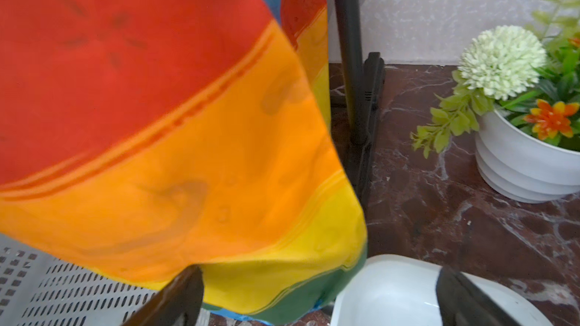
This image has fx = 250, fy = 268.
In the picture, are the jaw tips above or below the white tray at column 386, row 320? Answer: above
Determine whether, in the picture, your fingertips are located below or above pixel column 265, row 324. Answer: above
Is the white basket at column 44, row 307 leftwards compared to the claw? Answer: yes
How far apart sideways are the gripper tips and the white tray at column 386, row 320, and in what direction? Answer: right 6.6 cm
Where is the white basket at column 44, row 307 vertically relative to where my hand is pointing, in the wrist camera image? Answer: down 24.3 cm
